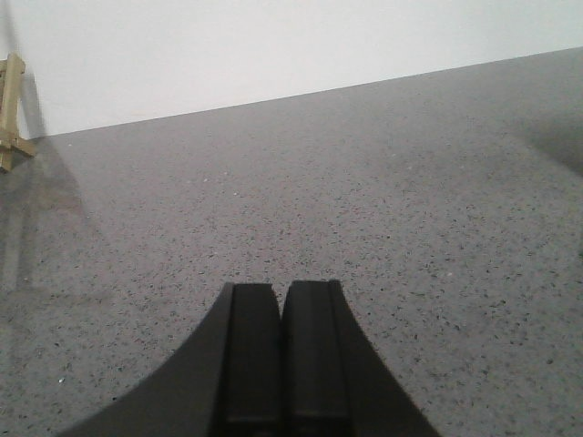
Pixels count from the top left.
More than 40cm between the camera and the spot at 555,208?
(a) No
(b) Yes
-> a
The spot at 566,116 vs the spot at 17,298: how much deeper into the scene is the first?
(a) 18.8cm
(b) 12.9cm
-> b
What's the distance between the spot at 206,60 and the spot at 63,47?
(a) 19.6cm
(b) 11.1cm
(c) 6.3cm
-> a
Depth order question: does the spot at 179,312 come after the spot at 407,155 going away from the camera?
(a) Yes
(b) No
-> b
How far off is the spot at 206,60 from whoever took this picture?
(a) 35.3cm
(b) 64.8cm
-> b
